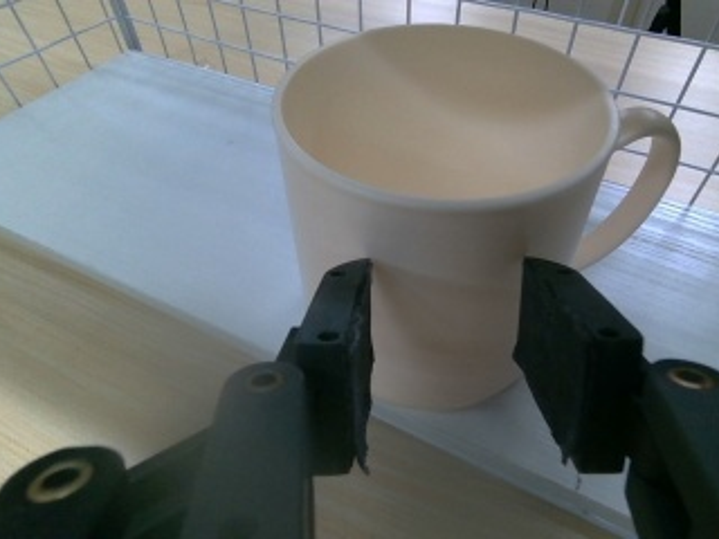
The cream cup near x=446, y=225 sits 0.089 meters from the camera.
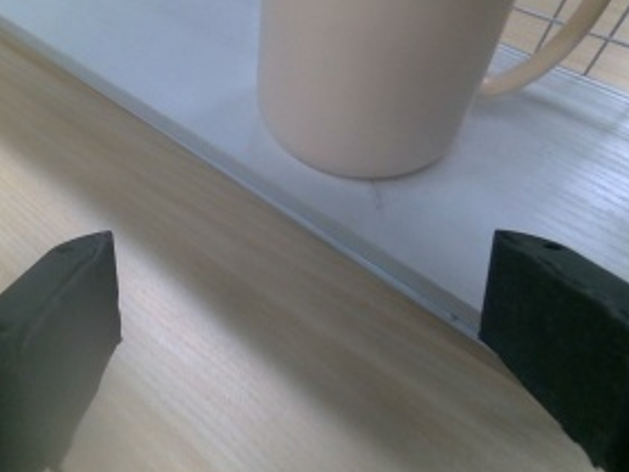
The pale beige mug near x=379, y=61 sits 0.148 meters from the camera.
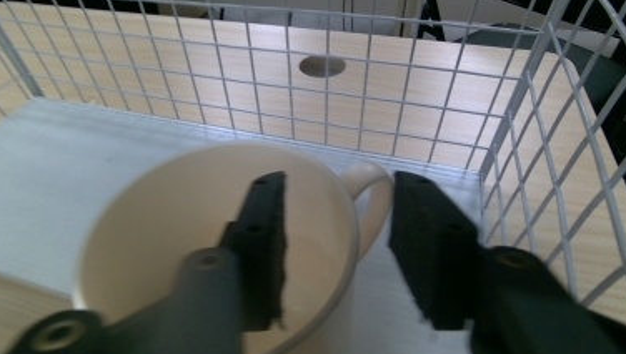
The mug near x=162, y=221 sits 0.136 meters from the camera.
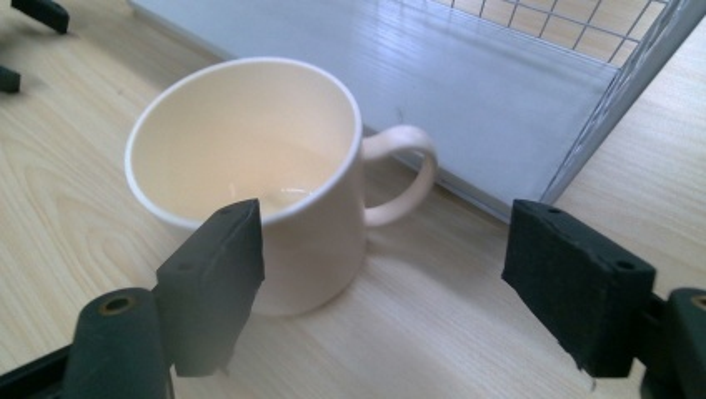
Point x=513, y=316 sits 0.177 meters from the camera.
